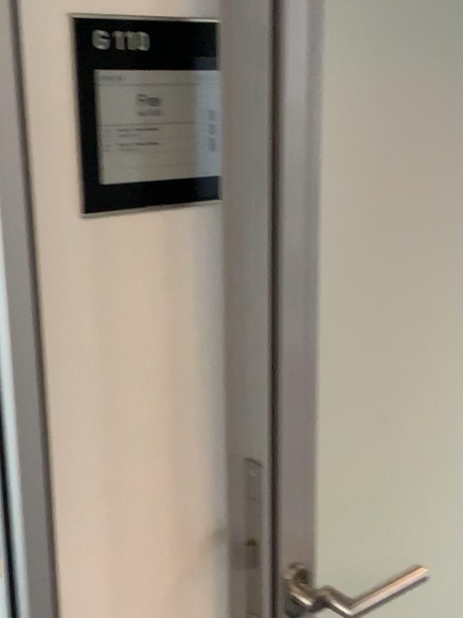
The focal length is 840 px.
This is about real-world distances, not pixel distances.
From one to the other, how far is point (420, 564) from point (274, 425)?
0.61m

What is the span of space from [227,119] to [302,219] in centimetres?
14

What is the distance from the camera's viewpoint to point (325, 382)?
4.05 feet

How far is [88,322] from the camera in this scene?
3.21ft

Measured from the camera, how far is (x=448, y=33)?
124 centimetres

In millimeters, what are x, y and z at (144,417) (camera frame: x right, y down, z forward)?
(-109, 135, 1045)

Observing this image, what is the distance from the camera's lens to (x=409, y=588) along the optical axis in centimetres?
118

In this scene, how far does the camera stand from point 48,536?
39.9 inches

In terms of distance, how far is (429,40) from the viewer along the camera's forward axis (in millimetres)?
1223

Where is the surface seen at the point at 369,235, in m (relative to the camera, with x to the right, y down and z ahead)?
(0.20, -0.11, 1.22)

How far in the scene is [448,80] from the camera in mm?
1264

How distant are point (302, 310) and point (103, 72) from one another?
341 mm

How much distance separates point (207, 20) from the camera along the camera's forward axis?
983mm

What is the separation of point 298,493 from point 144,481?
0.21m

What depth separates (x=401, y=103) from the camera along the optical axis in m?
1.20

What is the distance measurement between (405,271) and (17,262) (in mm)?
620

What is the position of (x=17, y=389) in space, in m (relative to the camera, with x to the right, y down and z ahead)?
(-0.24, 0.09, 0.95)

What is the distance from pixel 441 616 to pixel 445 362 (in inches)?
18.9
